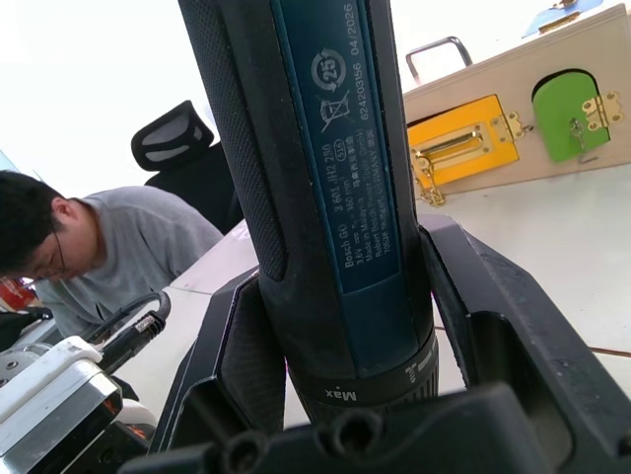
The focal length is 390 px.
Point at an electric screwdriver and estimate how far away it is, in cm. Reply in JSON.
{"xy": [303, 91], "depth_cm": 5.7}
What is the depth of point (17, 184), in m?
0.742
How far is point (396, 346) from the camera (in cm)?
7.7
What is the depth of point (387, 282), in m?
0.072
